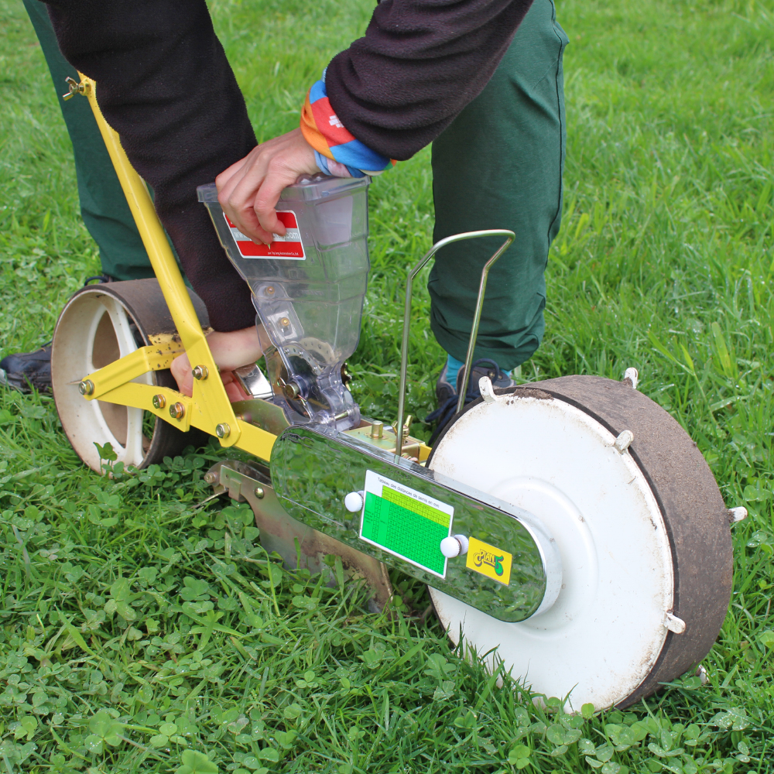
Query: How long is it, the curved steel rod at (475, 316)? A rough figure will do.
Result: Roughly 230 millimetres.
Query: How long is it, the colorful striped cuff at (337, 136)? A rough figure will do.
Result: Roughly 95 millimetres.
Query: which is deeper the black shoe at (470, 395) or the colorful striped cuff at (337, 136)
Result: Farther: the black shoe
